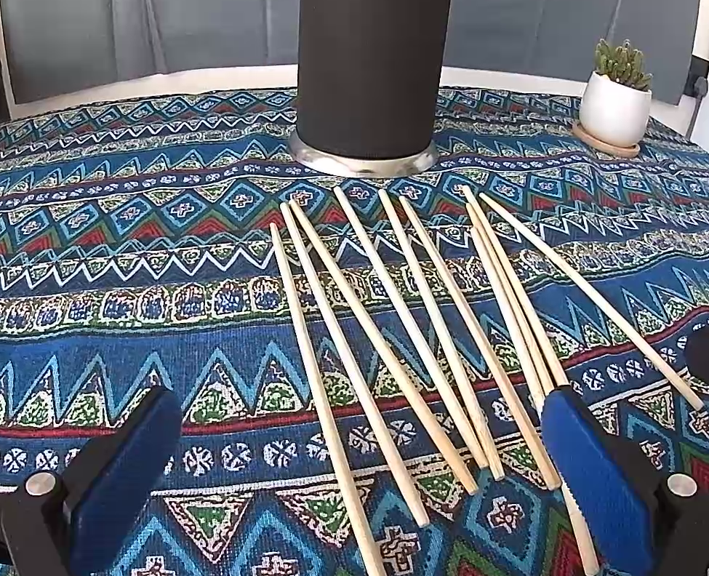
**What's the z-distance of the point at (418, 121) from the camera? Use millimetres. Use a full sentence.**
Measured from the camera, the point at (418, 121) is 300 millimetres away.

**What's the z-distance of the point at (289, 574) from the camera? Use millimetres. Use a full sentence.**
Measured from the camera, the point at (289, 574) is 112 millimetres away.

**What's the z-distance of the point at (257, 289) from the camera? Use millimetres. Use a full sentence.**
Measured from the camera, the point at (257, 289) is 206 millimetres away.

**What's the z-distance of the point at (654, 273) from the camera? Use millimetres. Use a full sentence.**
Measured from the camera, the point at (654, 273) is 237 millimetres away.

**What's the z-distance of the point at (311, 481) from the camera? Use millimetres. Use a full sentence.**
Measured from the camera, the point at (311, 481) is 138 millimetres away.

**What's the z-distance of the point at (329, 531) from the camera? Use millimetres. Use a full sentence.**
Measured from the camera, the point at (329, 531) is 125 millimetres away.

